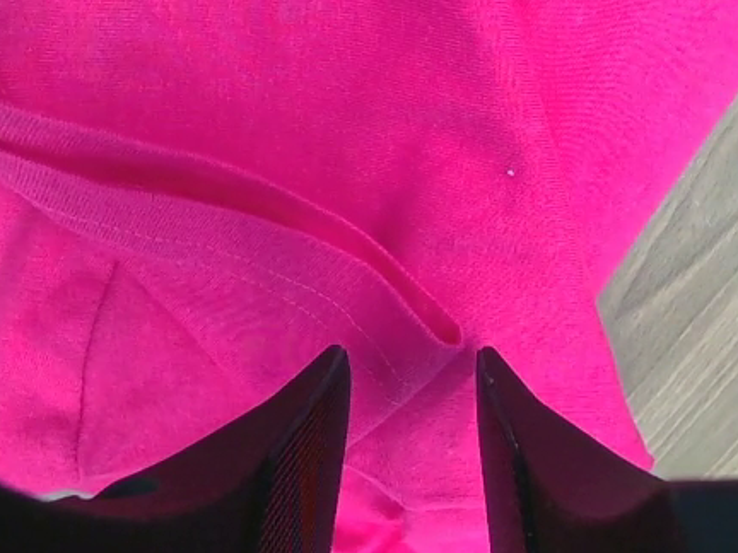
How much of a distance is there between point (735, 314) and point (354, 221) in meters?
0.132

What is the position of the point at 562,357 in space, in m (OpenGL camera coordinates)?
(0.048, -0.020, -0.160)

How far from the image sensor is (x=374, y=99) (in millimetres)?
142

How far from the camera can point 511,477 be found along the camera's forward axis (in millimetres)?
83

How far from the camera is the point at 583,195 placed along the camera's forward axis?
0.497 ft

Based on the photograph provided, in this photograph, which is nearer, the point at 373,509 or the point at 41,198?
the point at 41,198

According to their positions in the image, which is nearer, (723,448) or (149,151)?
(149,151)

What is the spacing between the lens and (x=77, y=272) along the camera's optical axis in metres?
0.161

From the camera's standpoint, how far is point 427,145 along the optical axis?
0.143 m

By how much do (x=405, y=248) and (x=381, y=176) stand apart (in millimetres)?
17

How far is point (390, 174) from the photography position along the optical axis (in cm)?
14.7

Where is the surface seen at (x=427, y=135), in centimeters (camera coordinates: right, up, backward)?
(1.3, 3.0, -14.2)

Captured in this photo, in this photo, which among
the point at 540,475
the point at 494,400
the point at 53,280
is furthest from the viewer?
the point at 53,280

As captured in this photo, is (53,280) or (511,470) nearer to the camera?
(511,470)

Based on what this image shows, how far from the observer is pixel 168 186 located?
0.140 m

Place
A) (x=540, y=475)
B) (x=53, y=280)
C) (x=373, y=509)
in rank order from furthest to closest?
(x=373, y=509), (x=53, y=280), (x=540, y=475)

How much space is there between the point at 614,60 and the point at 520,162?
0.030 metres

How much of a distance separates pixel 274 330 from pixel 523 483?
94 millimetres

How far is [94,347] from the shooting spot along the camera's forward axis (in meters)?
0.170

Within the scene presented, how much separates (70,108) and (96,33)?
16 millimetres

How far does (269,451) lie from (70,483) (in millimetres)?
118

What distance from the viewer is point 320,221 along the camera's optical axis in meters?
0.146

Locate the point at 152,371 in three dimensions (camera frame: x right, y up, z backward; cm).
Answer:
(-5.4, -2.4, -17.3)
